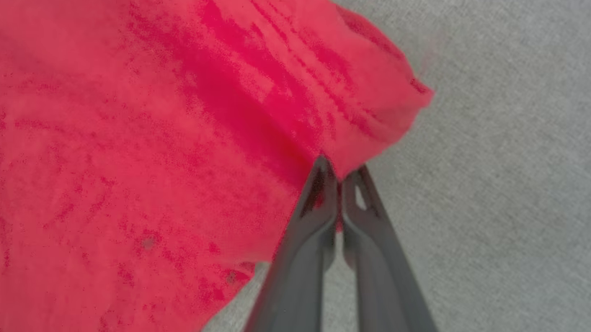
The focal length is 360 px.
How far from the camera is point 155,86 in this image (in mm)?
176

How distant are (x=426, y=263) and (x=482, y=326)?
0.046 m

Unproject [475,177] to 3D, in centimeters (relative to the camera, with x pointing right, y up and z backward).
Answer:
(8.8, -0.6, -16.6)

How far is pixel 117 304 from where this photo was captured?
18.2 cm

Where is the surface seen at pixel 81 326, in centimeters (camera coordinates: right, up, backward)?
(-10.3, -7.8, -18.4)

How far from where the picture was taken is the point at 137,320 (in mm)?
181

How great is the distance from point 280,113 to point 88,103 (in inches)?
3.68

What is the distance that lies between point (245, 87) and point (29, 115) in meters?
0.106

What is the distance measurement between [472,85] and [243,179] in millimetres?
121

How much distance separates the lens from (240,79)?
17.1cm

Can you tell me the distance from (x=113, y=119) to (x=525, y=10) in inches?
8.29

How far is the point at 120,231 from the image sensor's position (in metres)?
0.180

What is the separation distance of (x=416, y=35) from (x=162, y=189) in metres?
0.143

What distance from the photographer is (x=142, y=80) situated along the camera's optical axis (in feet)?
0.579

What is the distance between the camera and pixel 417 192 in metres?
0.167

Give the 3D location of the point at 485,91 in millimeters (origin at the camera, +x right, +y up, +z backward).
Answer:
(93, 37, -163)

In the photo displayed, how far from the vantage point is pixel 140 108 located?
0.581ft

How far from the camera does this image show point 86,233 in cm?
18.1
